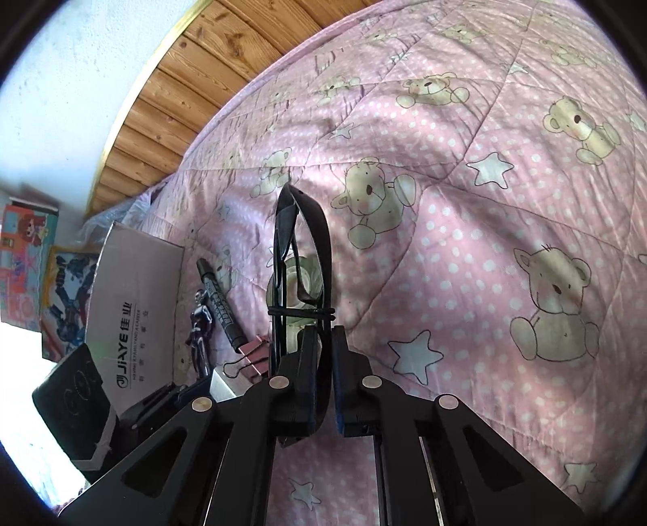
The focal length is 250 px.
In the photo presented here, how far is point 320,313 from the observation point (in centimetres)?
12.0

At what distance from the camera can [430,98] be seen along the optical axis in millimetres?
149

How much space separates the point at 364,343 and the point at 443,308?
0.048 metres

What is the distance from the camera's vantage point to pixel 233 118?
0.398 m

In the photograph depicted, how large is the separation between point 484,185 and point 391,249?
68 millimetres

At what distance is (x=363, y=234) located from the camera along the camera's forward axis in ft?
0.504

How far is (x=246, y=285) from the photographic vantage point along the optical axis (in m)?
0.212

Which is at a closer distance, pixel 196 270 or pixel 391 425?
pixel 391 425

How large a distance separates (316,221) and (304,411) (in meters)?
0.090

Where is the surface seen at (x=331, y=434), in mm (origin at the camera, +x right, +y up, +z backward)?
(7, -101, -127)

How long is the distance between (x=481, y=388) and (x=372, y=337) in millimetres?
67

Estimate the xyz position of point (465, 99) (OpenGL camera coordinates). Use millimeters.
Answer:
(108, 126, -131)

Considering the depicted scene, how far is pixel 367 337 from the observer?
0.135m

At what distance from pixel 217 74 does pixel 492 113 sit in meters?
0.485

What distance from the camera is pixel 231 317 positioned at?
208 millimetres

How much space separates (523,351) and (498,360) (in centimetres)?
1.4

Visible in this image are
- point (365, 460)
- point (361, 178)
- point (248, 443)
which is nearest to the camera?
point (248, 443)

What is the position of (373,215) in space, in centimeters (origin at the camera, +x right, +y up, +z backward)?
(3.3, 3.3, -15.2)

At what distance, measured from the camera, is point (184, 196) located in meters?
0.415

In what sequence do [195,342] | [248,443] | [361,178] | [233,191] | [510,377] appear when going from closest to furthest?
[248,443] < [510,377] < [361,178] < [195,342] < [233,191]

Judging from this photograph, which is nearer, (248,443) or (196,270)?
(248,443)

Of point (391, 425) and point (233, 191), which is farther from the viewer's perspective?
point (233, 191)

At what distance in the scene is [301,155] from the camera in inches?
8.58
